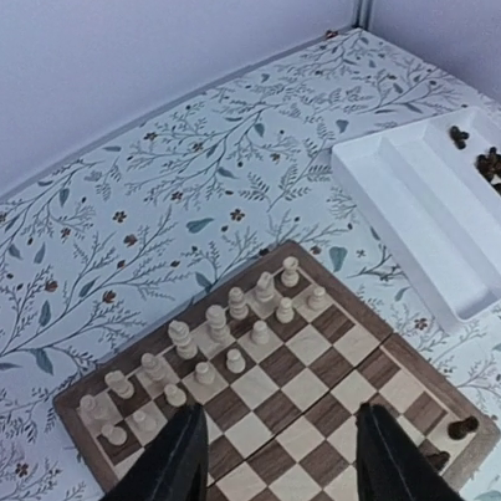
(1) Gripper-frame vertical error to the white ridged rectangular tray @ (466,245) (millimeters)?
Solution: It's 140 millimeters down in the gripper's frame.
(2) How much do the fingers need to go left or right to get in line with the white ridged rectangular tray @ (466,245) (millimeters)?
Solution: 207 millimeters to the right, more or less.
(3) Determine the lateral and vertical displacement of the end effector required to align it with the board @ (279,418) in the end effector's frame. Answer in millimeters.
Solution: To center the board @ (279,418) on the tool axis, the gripper moves 2 millimeters to the left and 205 millimeters down.
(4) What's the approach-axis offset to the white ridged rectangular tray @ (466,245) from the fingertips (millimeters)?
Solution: About 320 millimeters.
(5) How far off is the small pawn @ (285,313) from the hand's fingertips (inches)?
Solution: 11.1 inches in a straight line.
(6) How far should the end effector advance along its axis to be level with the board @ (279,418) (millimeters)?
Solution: About 152 millimeters, forward only.
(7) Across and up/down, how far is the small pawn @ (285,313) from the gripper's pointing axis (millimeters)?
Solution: Go 3 millimeters to the right and 157 millimeters down.
